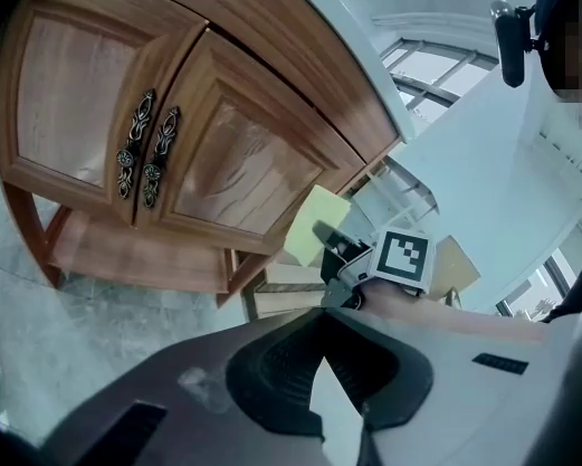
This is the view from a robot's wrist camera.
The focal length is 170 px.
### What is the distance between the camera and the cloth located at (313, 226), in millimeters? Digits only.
289

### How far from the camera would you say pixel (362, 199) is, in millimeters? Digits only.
2224

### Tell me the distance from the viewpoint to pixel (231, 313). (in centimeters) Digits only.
61.0

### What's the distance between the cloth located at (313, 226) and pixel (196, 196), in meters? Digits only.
0.189

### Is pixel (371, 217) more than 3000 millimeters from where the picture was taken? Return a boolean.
false

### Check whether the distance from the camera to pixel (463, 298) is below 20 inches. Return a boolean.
false

